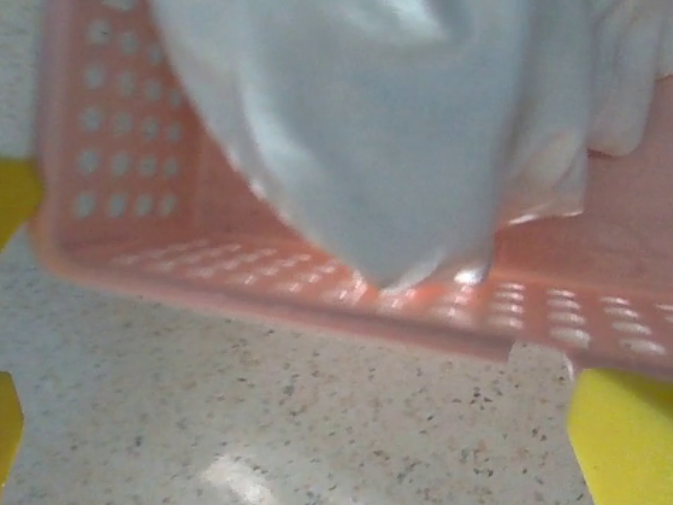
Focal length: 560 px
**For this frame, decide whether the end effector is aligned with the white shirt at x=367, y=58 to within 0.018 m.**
no

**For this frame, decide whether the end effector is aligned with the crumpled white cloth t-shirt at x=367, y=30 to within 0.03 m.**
no

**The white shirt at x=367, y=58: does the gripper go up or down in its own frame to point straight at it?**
up

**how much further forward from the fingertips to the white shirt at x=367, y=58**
0.078 m

